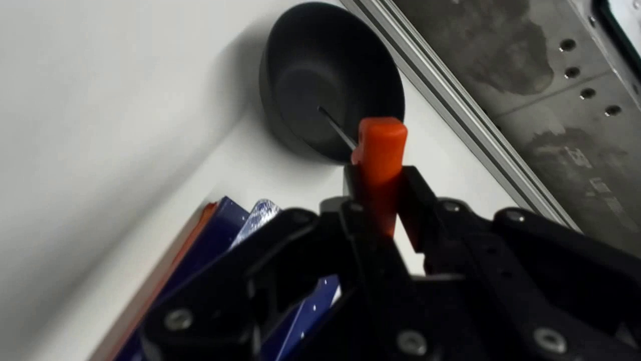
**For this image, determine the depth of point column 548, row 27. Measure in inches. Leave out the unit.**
18.7

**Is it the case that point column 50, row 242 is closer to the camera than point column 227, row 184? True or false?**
True

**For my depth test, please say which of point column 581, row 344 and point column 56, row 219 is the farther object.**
point column 56, row 219

